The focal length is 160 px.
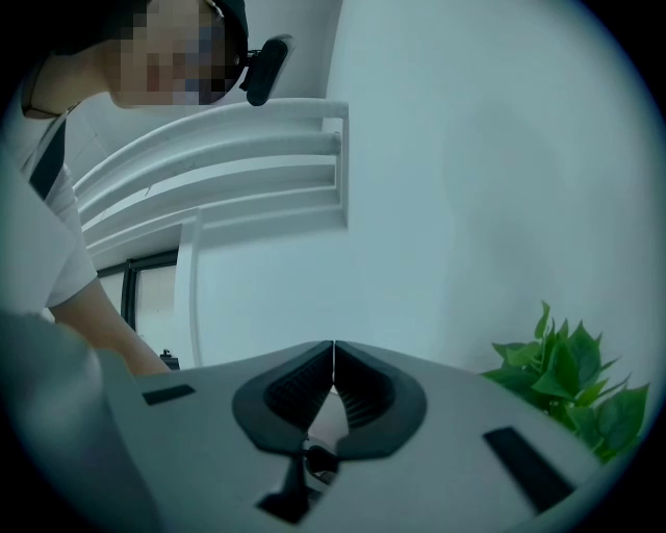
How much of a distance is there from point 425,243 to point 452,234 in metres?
0.09

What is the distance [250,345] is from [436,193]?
2.892 ft

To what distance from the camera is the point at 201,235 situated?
0.76 metres

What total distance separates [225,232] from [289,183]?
20.74 inches

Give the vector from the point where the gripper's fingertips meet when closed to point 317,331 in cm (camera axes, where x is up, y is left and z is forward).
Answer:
(-27.3, 7.0, 60.0)

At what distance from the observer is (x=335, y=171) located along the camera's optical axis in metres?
0.96

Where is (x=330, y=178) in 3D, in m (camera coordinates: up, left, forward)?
(0.601, 0.027, 1.052)

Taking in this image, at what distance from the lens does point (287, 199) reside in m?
0.96

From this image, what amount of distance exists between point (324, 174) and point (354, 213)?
1.487 ft

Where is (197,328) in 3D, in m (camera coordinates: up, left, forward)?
(-0.322, 0.668, 0.594)

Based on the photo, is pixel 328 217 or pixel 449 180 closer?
pixel 449 180

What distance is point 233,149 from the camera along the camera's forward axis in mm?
637

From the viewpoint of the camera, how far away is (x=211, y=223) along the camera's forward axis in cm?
79.9

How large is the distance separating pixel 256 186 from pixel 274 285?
685 millimetres

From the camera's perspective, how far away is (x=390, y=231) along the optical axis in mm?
515

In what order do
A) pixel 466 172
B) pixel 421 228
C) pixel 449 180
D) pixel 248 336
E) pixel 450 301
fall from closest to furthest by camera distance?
pixel 466 172, pixel 449 180, pixel 450 301, pixel 421 228, pixel 248 336

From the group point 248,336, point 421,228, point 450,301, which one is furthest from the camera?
point 248,336

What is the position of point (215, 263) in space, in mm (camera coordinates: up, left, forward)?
(-8, 628, 725)

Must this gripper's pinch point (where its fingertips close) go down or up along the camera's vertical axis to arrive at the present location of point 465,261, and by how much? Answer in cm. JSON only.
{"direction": "up", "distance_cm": 5.4}

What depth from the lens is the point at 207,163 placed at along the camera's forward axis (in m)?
0.64

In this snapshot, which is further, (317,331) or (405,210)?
(317,331)

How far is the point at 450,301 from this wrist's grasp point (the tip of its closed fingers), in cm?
34.0

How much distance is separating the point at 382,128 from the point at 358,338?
2.887 ft

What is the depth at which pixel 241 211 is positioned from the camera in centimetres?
86.5

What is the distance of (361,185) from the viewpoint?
667 mm

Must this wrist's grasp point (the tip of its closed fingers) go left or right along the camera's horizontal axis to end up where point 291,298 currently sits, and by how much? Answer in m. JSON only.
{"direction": "left", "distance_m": 0.198}

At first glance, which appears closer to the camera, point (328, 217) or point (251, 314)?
point (251, 314)
